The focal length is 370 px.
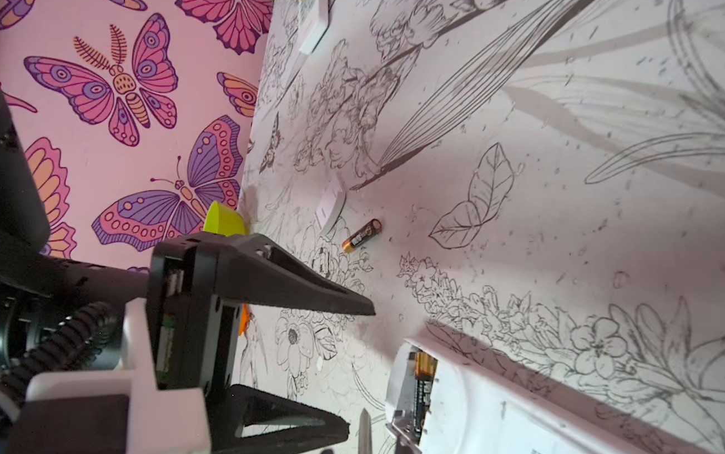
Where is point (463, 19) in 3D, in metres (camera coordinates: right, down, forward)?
(0.066, -0.126, 0.256)

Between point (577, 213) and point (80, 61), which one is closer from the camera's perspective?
point (577, 213)

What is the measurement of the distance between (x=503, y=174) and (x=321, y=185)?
0.223 meters

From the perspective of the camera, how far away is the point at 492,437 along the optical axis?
162mm

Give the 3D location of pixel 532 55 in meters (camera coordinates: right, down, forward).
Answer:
(0.090, -0.083, 0.204)

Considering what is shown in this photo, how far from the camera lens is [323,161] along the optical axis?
1.313 ft

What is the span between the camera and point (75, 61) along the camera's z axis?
603 millimetres

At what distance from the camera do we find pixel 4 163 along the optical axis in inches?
5.64

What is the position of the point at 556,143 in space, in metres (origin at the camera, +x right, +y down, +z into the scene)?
(0.093, -0.037, 0.181)

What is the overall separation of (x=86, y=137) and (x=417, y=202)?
1.976 ft

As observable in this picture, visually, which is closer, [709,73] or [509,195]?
[709,73]

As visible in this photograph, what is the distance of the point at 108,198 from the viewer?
62.6 centimetres

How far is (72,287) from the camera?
17.4 cm

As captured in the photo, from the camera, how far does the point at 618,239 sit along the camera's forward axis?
0.492 feet

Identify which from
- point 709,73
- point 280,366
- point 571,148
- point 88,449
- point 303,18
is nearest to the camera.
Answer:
point 88,449

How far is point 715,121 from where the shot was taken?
0.133 m

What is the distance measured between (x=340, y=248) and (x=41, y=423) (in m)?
0.256

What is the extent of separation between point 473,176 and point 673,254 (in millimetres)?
105

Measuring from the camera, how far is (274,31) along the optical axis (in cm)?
65.9

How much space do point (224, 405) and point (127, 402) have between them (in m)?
0.113

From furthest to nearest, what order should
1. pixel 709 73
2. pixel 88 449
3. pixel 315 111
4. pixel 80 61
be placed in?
1. pixel 80 61
2. pixel 315 111
3. pixel 709 73
4. pixel 88 449

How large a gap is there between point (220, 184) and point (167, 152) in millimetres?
99
